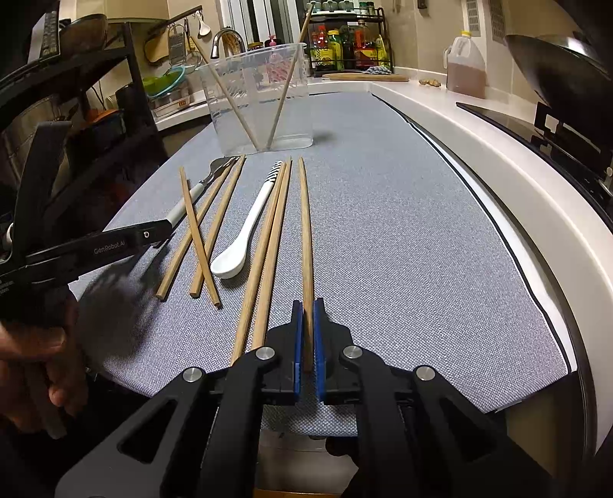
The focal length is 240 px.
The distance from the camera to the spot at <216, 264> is 14.7 centimeters.
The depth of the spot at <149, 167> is 78.0 centimeters.
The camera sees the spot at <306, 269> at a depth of 15.1 centimeters.
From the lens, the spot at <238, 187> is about 24.7 centimeters away.
